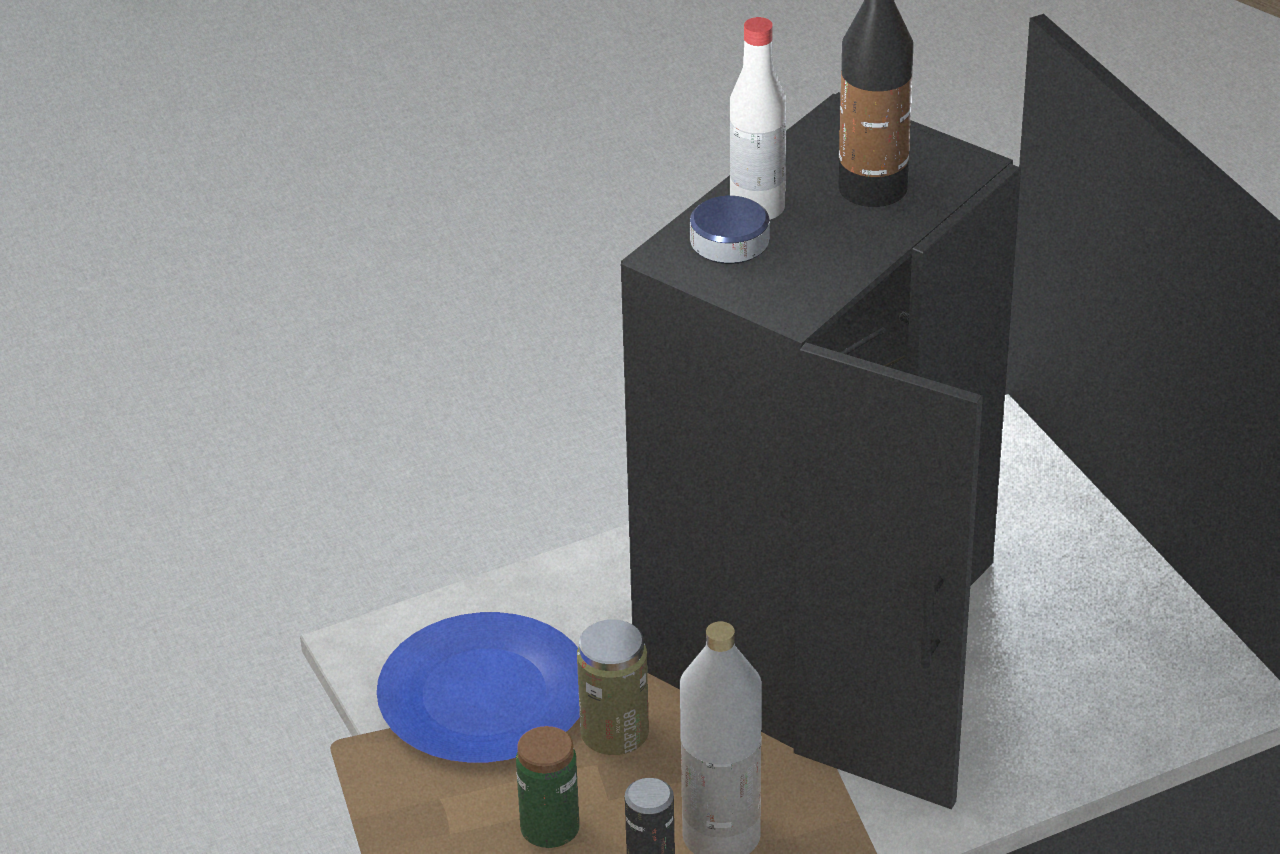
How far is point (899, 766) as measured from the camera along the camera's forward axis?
3.435 meters

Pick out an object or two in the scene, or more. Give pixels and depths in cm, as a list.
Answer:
- jar (613, 687): 343.9 cm
- bottle (758, 123): 322.7 cm

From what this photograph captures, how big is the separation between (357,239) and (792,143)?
2.406 meters

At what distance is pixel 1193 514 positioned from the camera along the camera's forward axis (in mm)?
3657

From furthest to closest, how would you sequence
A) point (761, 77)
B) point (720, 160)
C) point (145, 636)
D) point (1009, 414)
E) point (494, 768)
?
point (720, 160) > point (145, 636) > point (1009, 414) > point (494, 768) > point (761, 77)

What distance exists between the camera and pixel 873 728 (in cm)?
341.8

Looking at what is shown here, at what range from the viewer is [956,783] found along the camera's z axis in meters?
3.422

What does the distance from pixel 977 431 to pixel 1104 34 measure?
3.287m

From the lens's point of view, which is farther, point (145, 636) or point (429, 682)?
point (145, 636)

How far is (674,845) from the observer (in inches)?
131.20

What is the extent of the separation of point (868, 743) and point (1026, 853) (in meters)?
1.047

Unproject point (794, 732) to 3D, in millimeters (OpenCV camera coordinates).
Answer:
(177, 350, 3487)

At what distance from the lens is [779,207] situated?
3.310 m

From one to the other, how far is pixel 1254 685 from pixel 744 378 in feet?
2.604

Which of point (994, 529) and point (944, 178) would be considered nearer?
point (944, 178)

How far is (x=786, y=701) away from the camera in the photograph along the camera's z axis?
11.415ft

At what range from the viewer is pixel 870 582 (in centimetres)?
328.4

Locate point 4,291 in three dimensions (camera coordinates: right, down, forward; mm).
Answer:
(-1174, -250, 5620)
